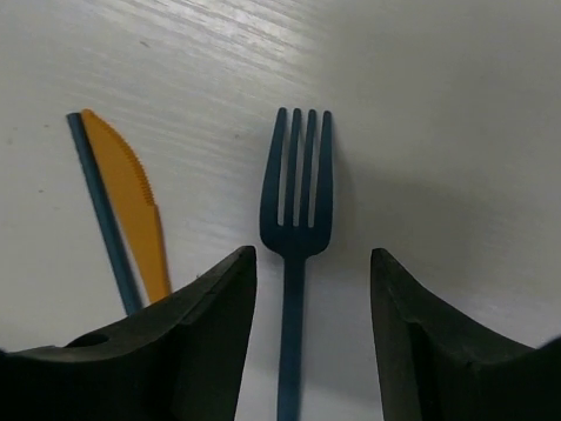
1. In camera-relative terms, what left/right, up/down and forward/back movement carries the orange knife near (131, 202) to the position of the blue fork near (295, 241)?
5.7 centimetres right / 1.2 centimetres down / 1.0 centimetres back
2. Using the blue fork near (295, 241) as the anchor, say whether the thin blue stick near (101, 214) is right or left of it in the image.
Left
